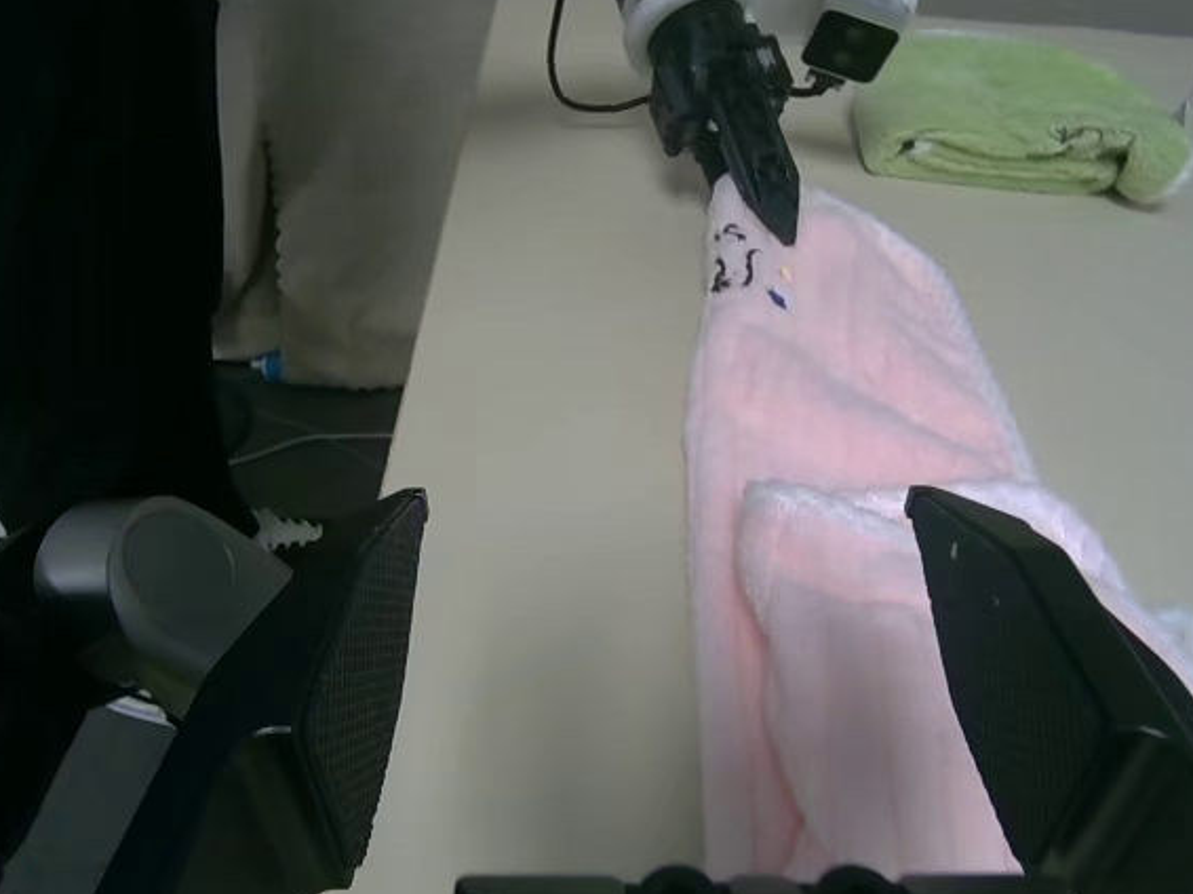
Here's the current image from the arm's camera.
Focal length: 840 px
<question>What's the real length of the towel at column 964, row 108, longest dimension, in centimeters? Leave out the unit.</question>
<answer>17</answer>
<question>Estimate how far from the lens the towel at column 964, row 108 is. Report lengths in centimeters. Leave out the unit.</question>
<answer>46</answer>
